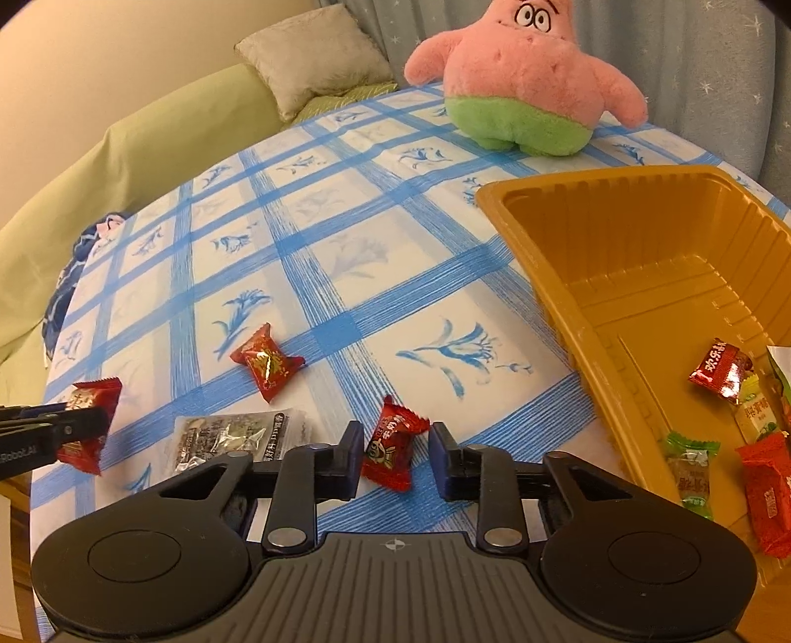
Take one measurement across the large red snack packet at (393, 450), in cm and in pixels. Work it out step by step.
Actual size ≈ 3.7 cm
Edge pixels: (382, 485), (408, 409)
Apparent size = sqrt((408 - 382)^2 + (485 - 409)^2) = 80 px
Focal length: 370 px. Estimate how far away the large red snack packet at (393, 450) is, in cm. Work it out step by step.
Distance from the camera = focal length * actual size / apparent size = 370 * 3.7 / 80 = 17.1 cm
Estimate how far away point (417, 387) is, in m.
0.199
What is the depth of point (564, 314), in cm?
12.4
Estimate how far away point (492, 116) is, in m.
0.298
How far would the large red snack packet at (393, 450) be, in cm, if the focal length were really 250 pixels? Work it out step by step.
Distance from the camera = focal length * actual size / apparent size = 250 * 3.7 / 80 = 11.6 cm
